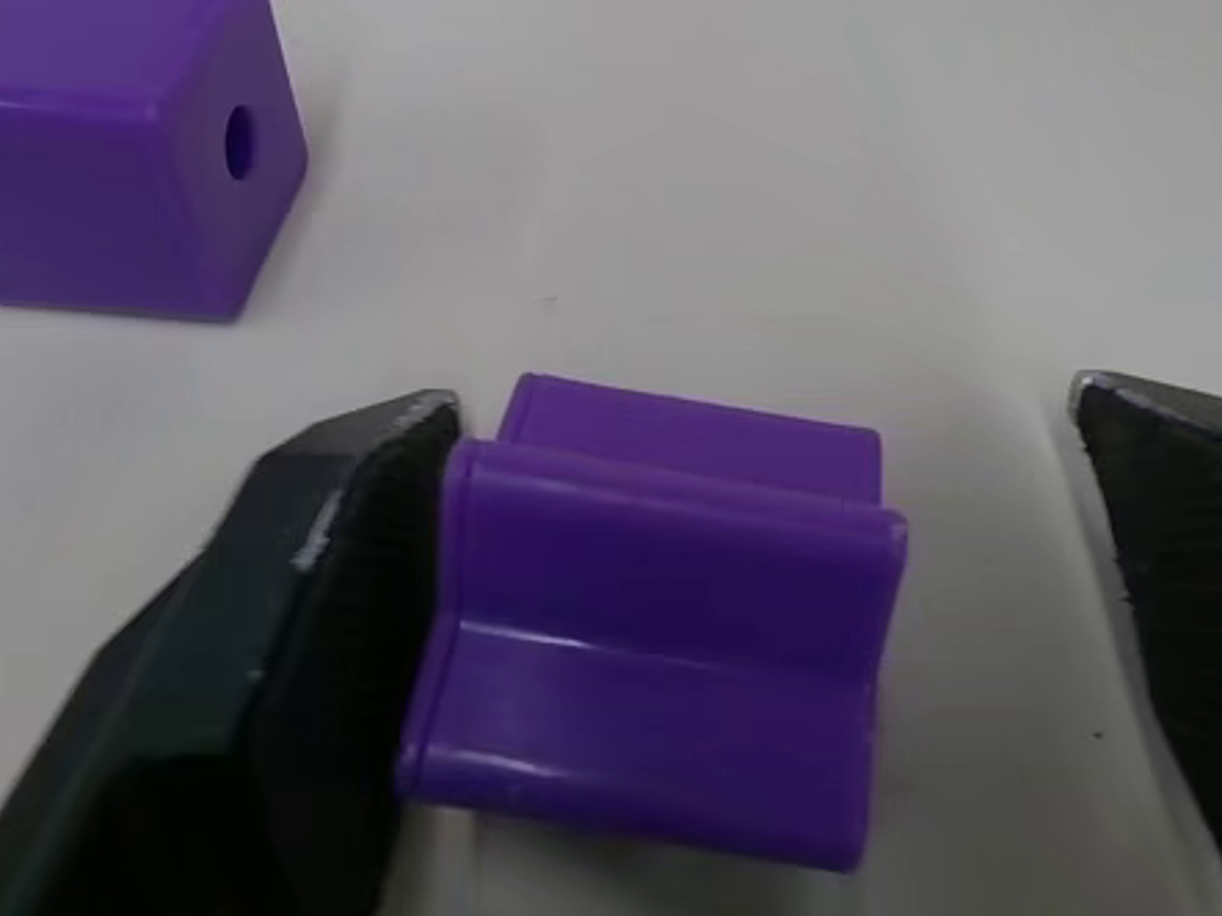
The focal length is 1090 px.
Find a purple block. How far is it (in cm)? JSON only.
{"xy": [666, 608], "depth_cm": 7.4}
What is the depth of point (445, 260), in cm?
11.7
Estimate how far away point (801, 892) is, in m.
0.078
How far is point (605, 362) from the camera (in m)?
0.108
